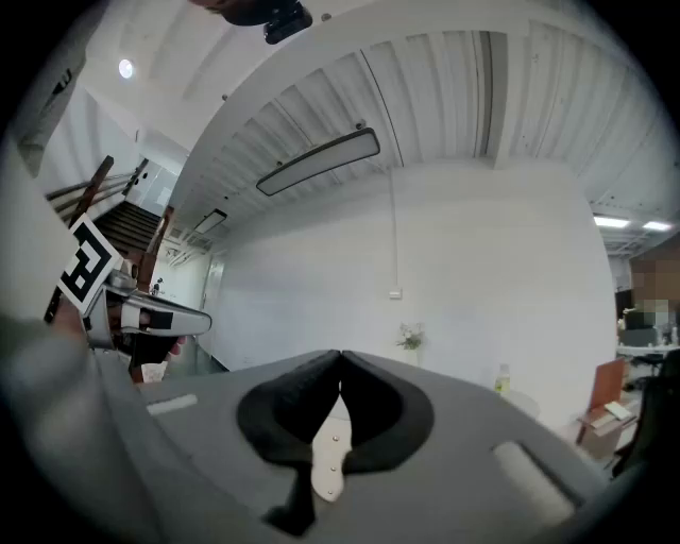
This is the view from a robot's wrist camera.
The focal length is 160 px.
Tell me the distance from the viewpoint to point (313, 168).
112.7 cm

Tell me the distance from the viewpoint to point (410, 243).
115.5 cm

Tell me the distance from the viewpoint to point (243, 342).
185.5 cm

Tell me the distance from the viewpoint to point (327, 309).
136.1 cm

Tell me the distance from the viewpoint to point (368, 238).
134.7 cm

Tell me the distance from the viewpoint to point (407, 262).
113.2 cm

